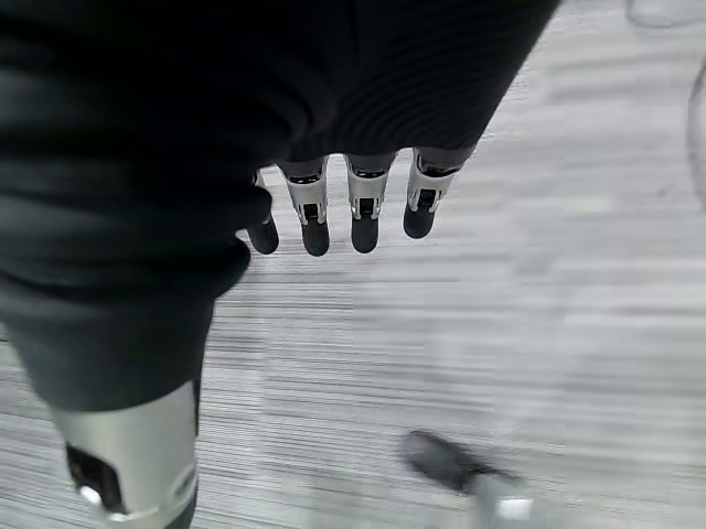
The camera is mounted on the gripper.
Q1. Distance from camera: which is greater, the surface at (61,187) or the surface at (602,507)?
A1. the surface at (602,507)

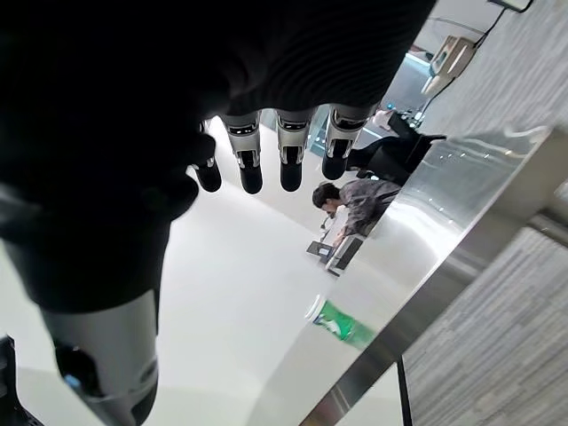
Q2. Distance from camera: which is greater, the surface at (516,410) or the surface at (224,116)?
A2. the surface at (516,410)

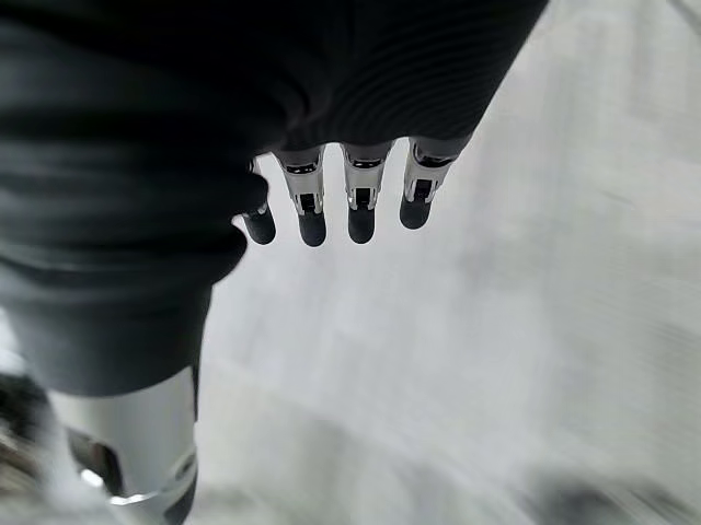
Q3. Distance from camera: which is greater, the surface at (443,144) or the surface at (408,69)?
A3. the surface at (443,144)

